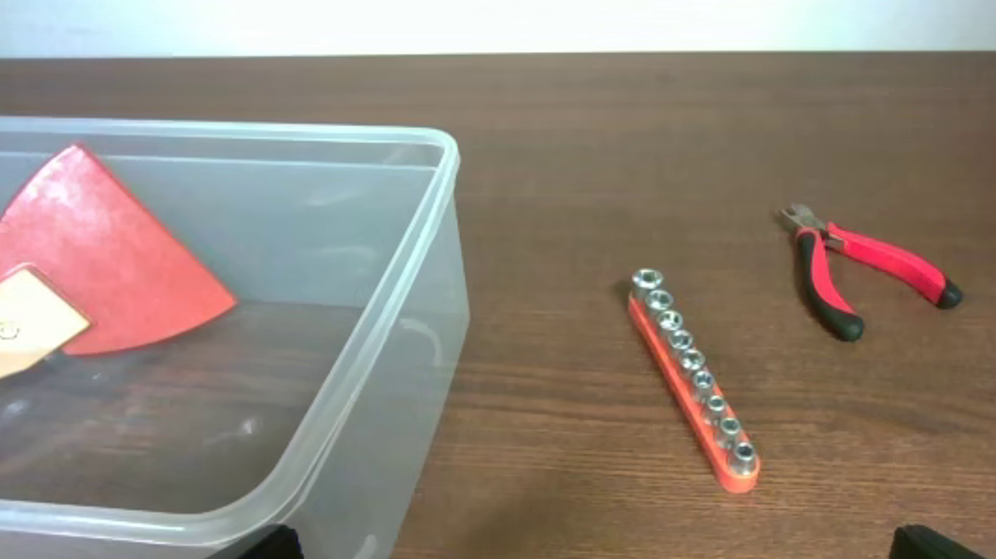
### To move the view from the wooden handle seen at x=40, y=323 over to the orange socket rail seen at x=736, y=483, should the camera pan left or right?
right

### For someone standing across from the camera and looking straight back at it, is the wooden handle seen at x=40, y=323 to the right or left of the orange socket rail seen at x=736, y=483?
right

### If this photo were flipped upside down, would the orange socket rail seen at x=736, y=483 appear below the wooden handle seen at x=40, y=323?
no

